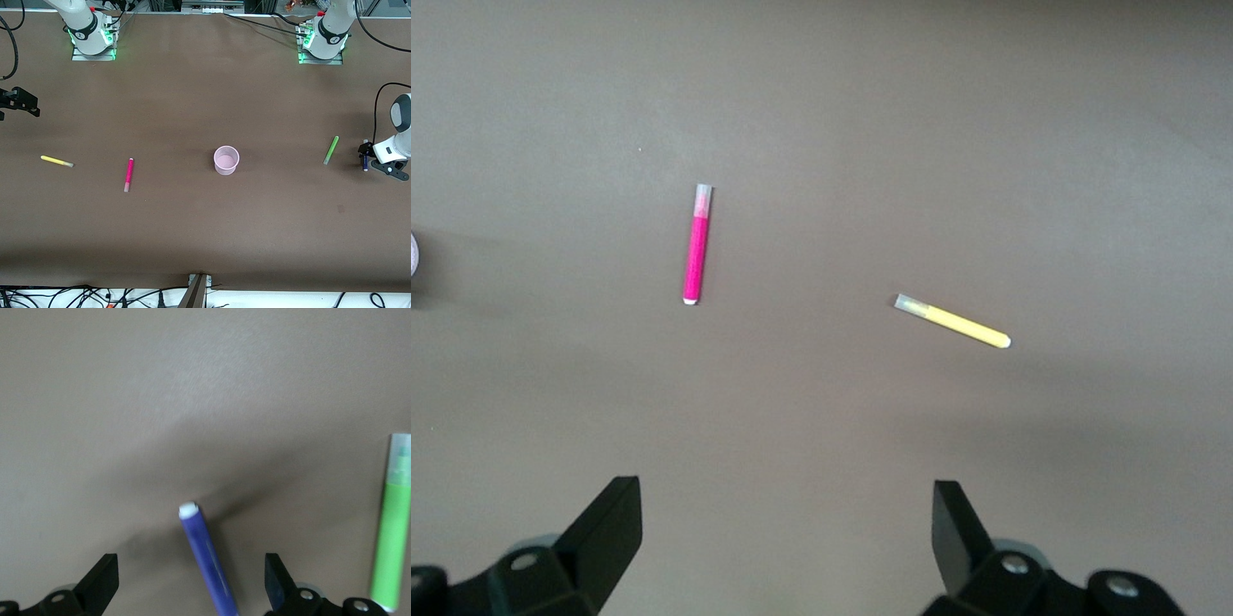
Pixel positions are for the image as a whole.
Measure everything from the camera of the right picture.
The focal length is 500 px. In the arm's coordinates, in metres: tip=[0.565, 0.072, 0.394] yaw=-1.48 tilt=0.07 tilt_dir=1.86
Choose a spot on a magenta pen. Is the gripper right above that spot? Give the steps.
Magenta pen: at (697, 243)
Spot straight below the gripper: (838, 316)
Gap right in the image ≈ -0.155 m
Gap up in the image ≈ 0.081 m
Image right, in the arm's axes = (cos(yaw), sin(yaw)) = (cos(-1.48), sin(-1.48)) = (0.091, -0.996)
Image up, in the arm's axes = (-sin(yaw), cos(yaw)) = (0.996, 0.091)
Move = gap right * image right + gap up * image up = -0.155 * (0.091, -0.996) + 0.081 * (0.996, 0.091) = (0.067, 0.162) m
Target = tip + move = (0.565, 0.072) + (0.067, 0.162) = (0.632, 0.234) m
Length of the move = sqrt(0.067^2 + 0.162^2) = 0.175 m
Lined up (within 0.02 m)? 0.175 >= 0.02, so no
